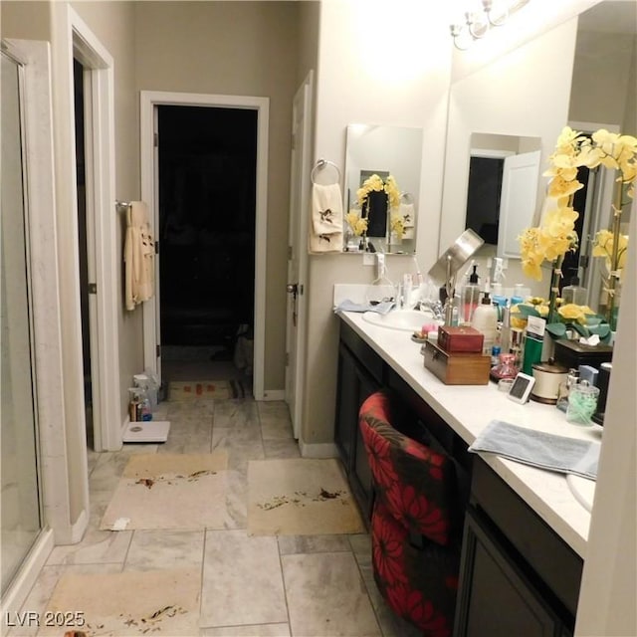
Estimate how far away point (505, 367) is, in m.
1.74
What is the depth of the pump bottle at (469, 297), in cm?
219.9
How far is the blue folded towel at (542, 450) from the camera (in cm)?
120.3
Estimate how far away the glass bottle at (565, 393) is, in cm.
150.0
